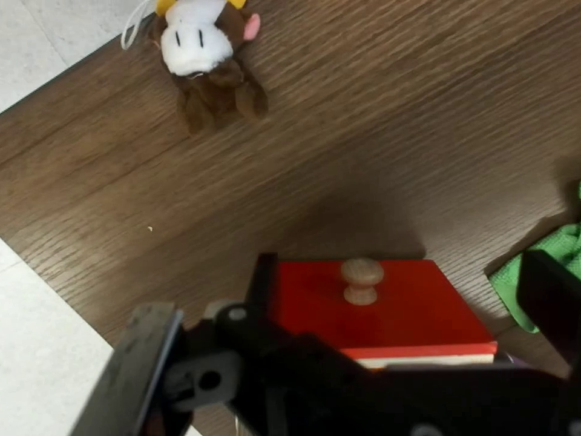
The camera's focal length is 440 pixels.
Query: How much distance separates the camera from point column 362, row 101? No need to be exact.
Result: 25 cm
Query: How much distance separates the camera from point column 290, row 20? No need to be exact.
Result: 23 cm
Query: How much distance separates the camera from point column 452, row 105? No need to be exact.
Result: 25 cm
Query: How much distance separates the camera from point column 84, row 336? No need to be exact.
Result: 120 cm
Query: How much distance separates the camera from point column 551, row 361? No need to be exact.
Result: 32 cm
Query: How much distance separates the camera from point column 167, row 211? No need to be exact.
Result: 27 cm
